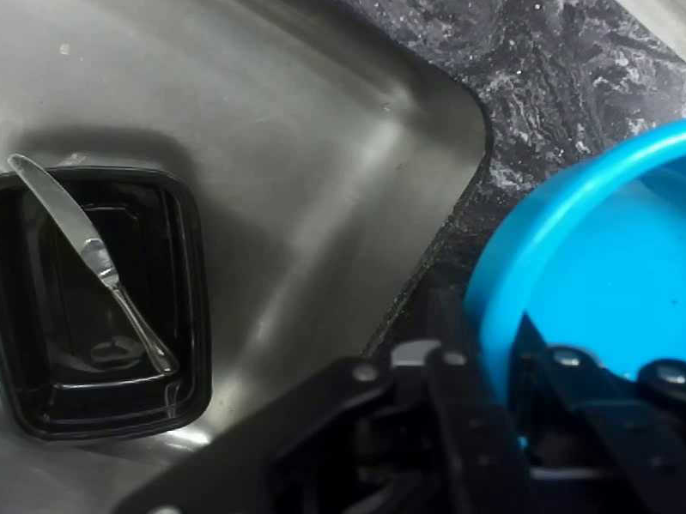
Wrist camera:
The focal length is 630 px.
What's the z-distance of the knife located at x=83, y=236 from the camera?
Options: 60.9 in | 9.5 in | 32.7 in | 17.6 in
17.6 in
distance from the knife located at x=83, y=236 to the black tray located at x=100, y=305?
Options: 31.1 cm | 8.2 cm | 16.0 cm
8.2 cm
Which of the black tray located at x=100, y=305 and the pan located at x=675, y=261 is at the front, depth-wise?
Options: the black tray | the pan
the pan
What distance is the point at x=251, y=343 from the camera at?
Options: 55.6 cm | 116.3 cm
55.6 cm
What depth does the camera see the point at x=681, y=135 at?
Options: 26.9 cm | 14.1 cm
14.1 cm
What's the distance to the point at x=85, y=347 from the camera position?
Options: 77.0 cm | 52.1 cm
52.1 cm
